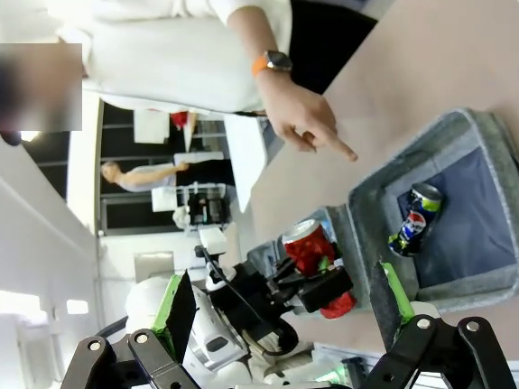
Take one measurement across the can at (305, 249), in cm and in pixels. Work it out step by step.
Actual span ≈ 5.1 cm
Opposite edges: (290, 257), (327, 238)
Apparent span = √((327 - 290)² + (257 - 238)²) = 42 px
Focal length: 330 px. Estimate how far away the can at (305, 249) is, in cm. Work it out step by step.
Depth = focal length · actual span / apparent span = 330 · 5.1 / 42 = 40.1 cm
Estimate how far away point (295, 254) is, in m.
0.399
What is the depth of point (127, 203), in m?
6.584
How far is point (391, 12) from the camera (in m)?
0.507
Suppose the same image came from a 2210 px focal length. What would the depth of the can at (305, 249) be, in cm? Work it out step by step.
Depth = focal length · actual span / apparent span = 2210 · 5.1 / 42 = 268.4 cm
